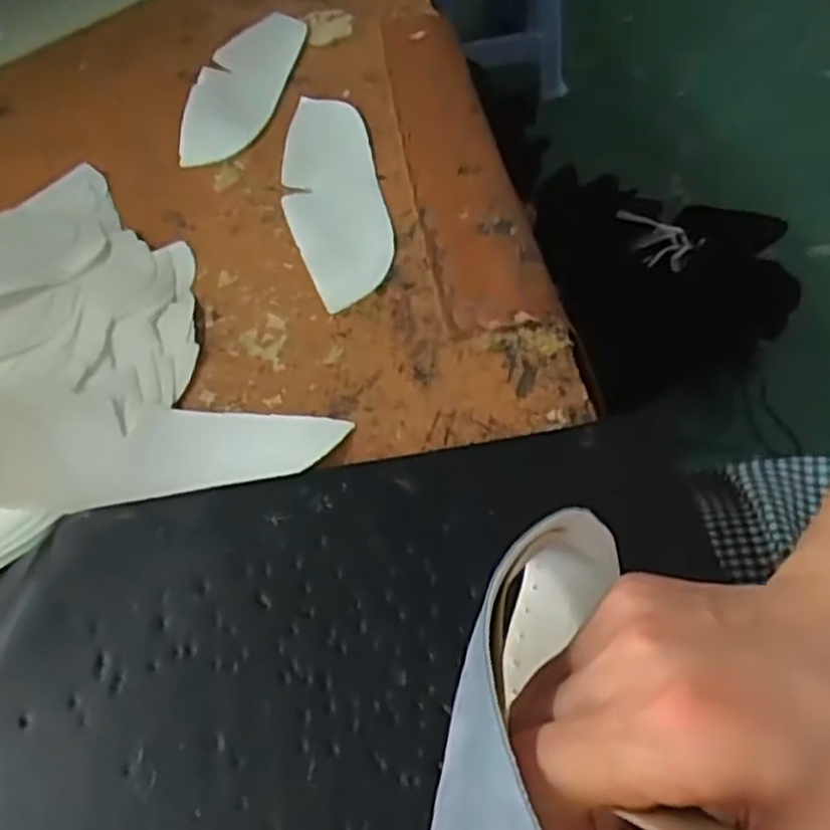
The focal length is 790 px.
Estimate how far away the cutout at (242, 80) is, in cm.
56.1
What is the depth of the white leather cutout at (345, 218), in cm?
48.2
